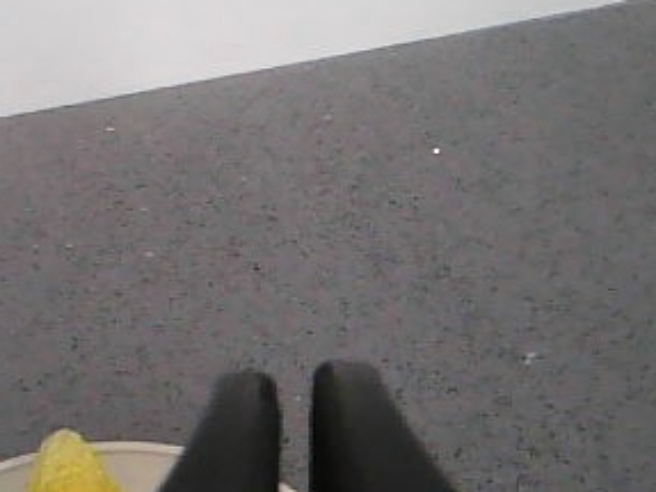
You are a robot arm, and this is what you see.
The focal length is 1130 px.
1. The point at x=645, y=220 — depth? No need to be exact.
roughly 49 cm
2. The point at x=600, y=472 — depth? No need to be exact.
roughly 38 cm
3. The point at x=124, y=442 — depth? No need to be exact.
roughly 38 cm
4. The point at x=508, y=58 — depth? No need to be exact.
roughly 61 cm
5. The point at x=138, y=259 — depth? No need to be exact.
roughly 50 cm
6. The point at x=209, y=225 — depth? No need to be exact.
roughly 51 cm
